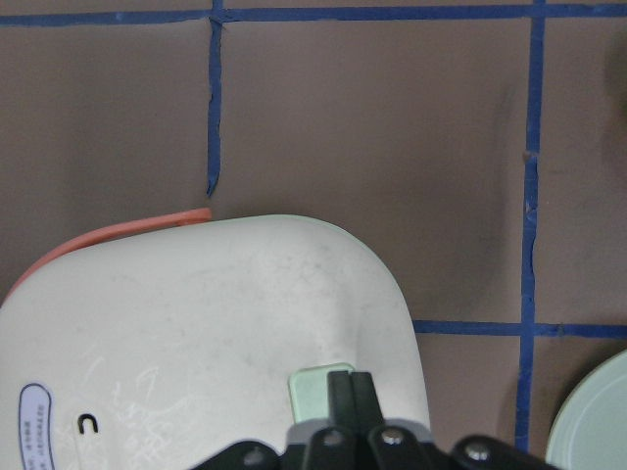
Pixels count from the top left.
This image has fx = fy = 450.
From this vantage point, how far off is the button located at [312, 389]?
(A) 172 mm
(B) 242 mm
(A) 172 mm
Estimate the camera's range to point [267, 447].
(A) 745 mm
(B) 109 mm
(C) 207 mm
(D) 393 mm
(B) 109 mm
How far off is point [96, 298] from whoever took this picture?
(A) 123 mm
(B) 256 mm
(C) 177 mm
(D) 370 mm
(C) 177 mm
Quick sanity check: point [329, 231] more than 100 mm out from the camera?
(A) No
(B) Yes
(B) Yes
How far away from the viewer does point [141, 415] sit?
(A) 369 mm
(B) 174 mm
(B) 174 mm
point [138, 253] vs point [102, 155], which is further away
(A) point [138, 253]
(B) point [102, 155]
(B) point [102, 155]
